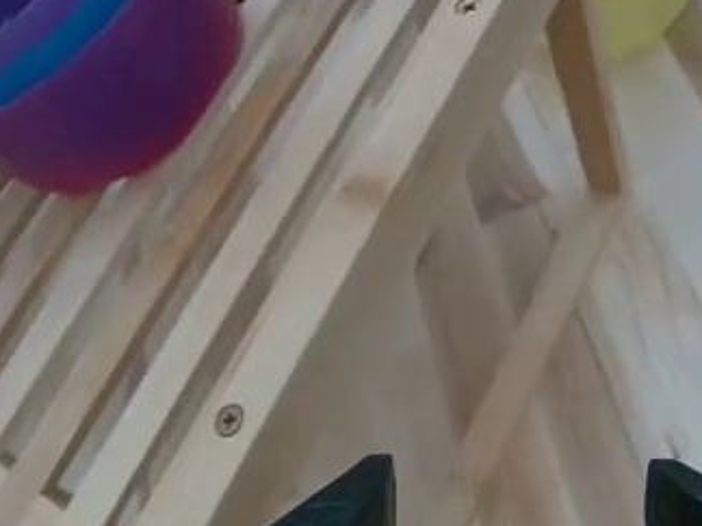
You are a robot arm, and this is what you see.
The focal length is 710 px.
Which vertical adjustment, up or down in the camera picture, aims the jaws straight at the yellow bowl at (638, 9)?
A: up
B: down
Answer: A
How much left-right adjustment before the fingers are lined up with the yellow bowl at (638, 9)?
A: left: 9.7 centimeters
B: right: 9.7 centimeters
Answer: B
